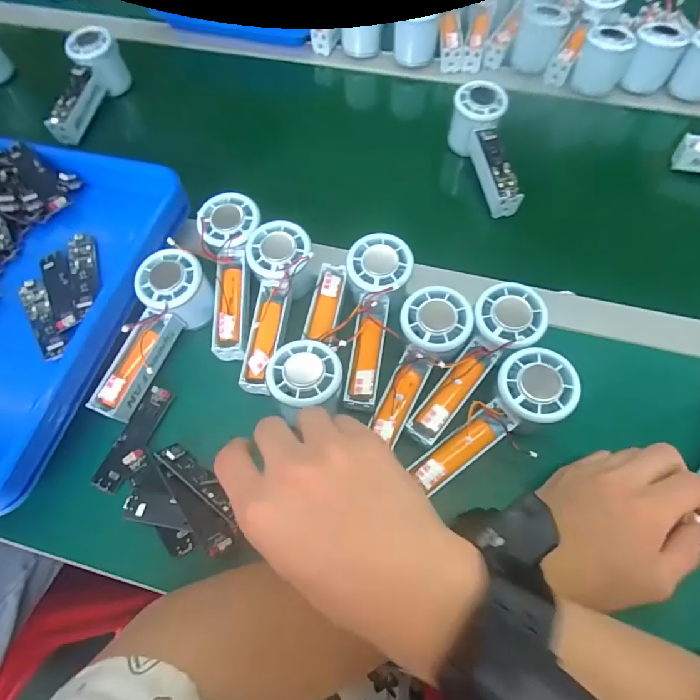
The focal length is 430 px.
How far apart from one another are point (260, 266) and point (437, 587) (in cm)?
28.1

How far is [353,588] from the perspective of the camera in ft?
0.641

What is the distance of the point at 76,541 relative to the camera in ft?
1.224

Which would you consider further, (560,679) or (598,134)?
(598,134)

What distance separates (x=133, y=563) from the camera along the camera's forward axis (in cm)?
40.5

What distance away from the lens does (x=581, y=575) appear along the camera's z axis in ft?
0.874

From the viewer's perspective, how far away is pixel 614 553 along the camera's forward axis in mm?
262

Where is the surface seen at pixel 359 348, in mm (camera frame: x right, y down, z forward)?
(8, -1, 370)

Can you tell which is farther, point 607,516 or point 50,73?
point 50,73

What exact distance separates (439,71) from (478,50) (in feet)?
0.173

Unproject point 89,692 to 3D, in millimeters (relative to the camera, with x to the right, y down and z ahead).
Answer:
(-131, 172, 217)

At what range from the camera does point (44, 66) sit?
0.641 metres

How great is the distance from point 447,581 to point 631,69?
63.0 cm

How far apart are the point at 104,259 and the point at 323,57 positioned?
0.426 meters

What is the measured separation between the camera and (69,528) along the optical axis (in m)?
0.364

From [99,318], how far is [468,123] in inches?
16.70

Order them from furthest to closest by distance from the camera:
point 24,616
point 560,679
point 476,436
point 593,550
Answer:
point 24,616, point 476,436, point 593,550, point 560,679

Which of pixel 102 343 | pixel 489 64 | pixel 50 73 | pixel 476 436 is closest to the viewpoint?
pixel 476 436

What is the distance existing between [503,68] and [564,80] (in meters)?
0.084

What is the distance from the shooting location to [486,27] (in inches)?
22.93

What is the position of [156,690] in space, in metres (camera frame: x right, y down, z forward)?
(-0.097, 0.170, 0.217)

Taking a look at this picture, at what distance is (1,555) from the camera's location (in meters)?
0.471

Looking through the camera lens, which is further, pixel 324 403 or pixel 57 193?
pixel 57 193
